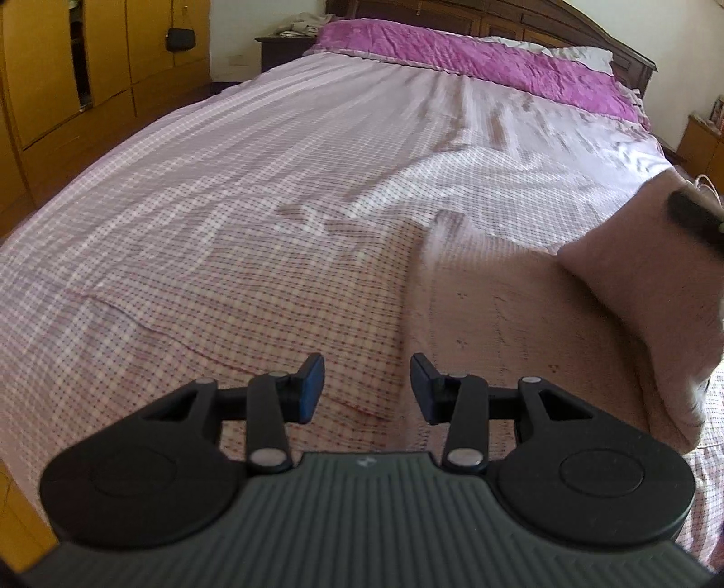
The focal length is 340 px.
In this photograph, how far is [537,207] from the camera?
1.371 ft

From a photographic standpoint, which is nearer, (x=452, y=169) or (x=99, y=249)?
(x=99, y=249)

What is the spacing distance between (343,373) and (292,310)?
6.4cm

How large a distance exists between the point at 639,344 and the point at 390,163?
377 mm

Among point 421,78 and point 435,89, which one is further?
point 421,78

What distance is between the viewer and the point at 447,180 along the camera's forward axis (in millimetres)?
434

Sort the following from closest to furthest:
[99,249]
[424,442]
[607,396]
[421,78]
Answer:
1. [424,442]
2. [607,396]
3. [99,249]
4. [421,78]

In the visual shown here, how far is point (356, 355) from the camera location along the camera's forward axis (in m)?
0.223

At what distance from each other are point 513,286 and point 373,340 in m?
0.138

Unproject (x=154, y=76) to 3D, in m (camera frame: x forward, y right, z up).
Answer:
(1.513, -1.327, 1.272)

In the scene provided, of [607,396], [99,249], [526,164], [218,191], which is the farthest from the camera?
[526,164]

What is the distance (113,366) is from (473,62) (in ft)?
5.028

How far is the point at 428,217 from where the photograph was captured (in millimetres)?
358

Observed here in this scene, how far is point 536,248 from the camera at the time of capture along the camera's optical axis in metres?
0.326

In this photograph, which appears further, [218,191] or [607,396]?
[218,191]

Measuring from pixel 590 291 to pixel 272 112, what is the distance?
0.609 meters

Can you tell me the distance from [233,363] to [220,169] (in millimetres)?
286

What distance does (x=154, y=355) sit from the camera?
20.2cm

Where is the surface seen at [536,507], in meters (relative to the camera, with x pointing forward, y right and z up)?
(0.043, 0.030, -0.040)

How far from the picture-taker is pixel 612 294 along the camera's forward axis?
239mm

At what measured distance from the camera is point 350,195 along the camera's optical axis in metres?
0.367

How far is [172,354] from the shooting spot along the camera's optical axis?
0.206 m

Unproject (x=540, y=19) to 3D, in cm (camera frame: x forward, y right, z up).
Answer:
(133.3, 102.1, 152.5)
